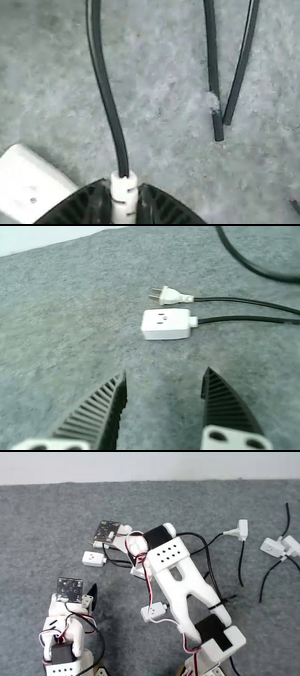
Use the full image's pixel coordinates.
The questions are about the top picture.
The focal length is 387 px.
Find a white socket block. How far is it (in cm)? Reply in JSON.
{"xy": [22, 184], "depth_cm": 21.2}
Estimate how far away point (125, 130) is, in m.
0.22
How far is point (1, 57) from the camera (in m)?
0.20
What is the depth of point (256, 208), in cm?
25.1
